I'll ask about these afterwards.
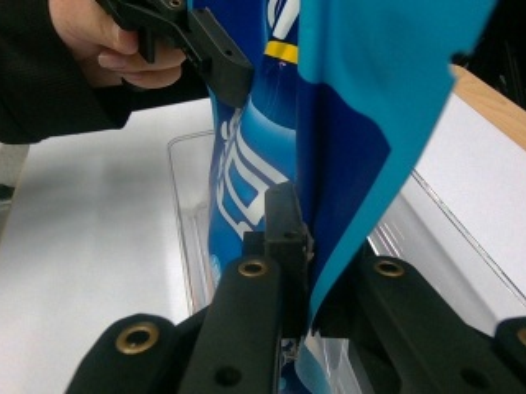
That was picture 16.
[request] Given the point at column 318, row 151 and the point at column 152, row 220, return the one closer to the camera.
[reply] point at column 318, row 151
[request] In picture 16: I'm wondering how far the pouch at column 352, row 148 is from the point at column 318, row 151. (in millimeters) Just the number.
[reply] 13
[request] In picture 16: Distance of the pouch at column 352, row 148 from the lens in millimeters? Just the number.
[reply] 63
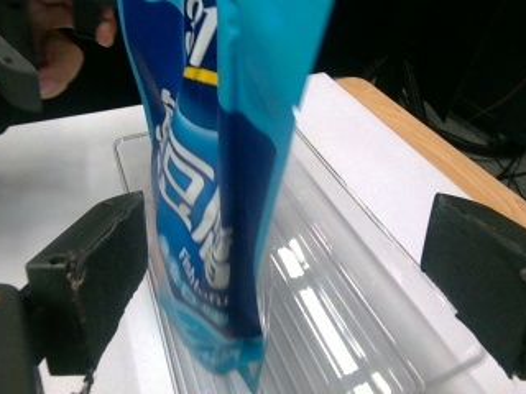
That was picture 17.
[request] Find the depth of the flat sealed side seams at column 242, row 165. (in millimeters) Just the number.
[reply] 109
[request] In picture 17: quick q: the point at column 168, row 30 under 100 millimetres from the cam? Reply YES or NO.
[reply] NO.
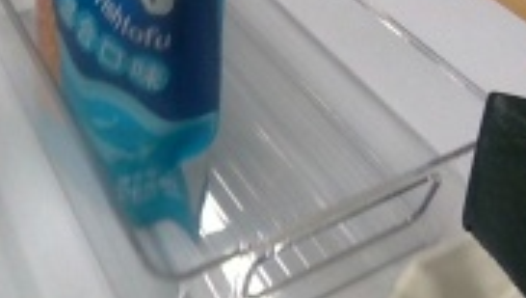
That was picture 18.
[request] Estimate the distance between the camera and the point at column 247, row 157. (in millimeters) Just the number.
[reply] 332
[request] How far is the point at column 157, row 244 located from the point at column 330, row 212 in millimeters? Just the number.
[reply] 100
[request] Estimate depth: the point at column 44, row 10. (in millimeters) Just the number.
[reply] 247
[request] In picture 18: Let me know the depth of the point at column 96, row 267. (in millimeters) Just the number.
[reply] 274
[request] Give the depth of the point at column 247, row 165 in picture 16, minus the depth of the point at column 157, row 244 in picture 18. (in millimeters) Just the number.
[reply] -145
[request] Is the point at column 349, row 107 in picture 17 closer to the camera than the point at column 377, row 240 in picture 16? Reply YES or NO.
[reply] NO.
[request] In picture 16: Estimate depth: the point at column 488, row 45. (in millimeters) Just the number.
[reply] 1269
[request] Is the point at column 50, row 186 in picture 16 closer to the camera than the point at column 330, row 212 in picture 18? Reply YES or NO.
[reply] NO.
